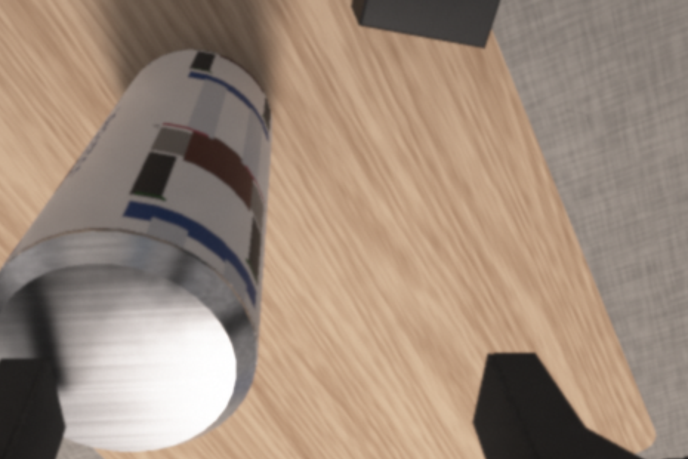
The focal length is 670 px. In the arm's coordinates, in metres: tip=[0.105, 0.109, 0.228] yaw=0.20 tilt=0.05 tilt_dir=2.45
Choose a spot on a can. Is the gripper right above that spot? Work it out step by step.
Can: at (148, 261)
Spot straight below the gripper: (280, 125)
Gap right in the image ≈ -0.021 m
Gap up in the image ≈ 0.025 m, ignoring height (the point only appears below the landing spot because of the viewpoint)
Image right, in the arm's axes = (cos(yaw), sin(yaw)) = (cos(0.20), sin(0.20)) = (0.980, 0.199)
Image up, in the arm's axes = (-sin(yaw), cos(yaw)) = (-0.199, 0.980)
Move = gap right · image right + gap up · image up = -0.021 · (0.980, 0.199) + 0.025 · (-0.199, 0.980) = (-0.026, 0.020) m
Target = tip + move = (0.105, 0.109) + (-0.026, 0.020) = (0.079, 0.129) m
Distance to move = √((-0.026)² + 0.020²) = 0.033 m
Lined up (within 0.02 m)? 0.033 ≥ 0.02, so no
